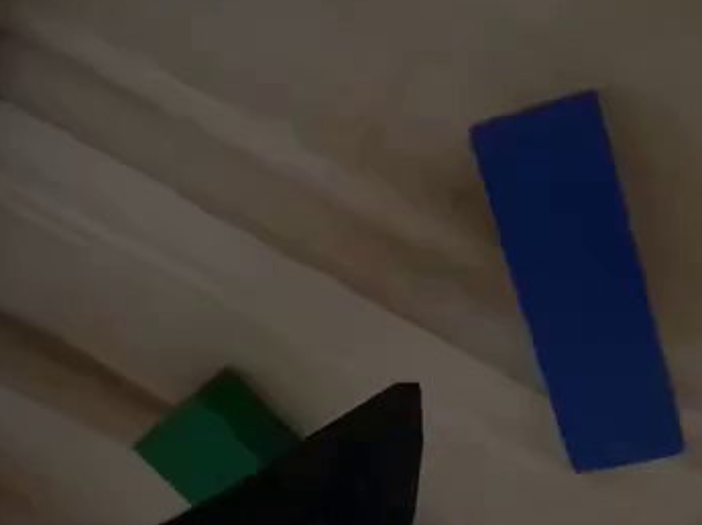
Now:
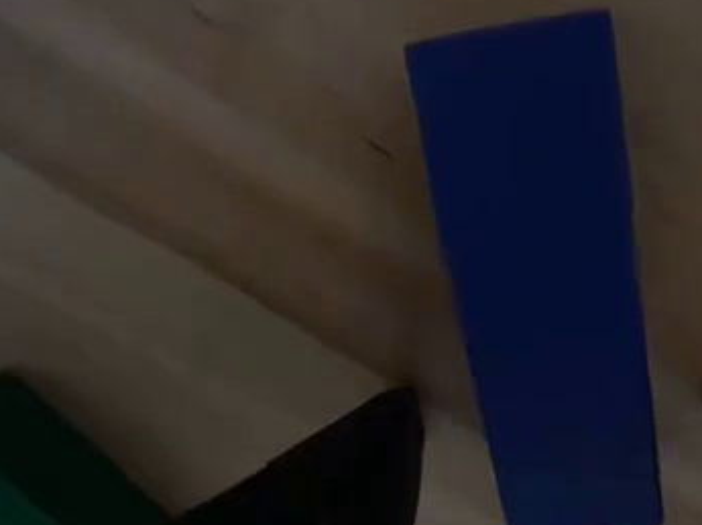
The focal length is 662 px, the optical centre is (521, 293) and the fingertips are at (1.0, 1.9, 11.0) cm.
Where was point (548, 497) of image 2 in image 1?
[598, 434]
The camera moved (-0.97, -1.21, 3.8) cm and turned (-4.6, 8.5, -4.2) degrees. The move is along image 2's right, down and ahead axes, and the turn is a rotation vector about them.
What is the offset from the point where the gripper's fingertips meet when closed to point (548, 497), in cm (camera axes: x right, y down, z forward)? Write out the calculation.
In image 1: (598, 434)
Lens distortion: small
With the camera's turn undone = (598, 434) rotated by (4.6, -8.5, 4.2) degrees = (491, 380)
Parallax in y = 380 - 497 = -117 px
Pixels from centre = 380 - 293 = 87 px
Depth = (focal length · move down - pixels from centre · move ahead) / parallax = (662 · (-1.21) - 87 · 3.8) / (-117) = (-801.02 - 330.6) / (-117) = -1131.62 / (-117) = 9.7 cm
Right of the camera = (x - centre x) · depth / focal length = (548 - 521) · 9.7 / 662 = 0.4 cm
Down from the camera = (y - centre y) · depth / focal length = (497 - 293) · 9.7 / 662 = 3.0 cm
From the fingertips = (right, down, depth) - fingertips = (0.4, 3.0, 9.7) - (1.0, 1.9, 11.0) = (-0.6, 1.1, -1.3) cm
Would the fingertips close on that exact spot? yes
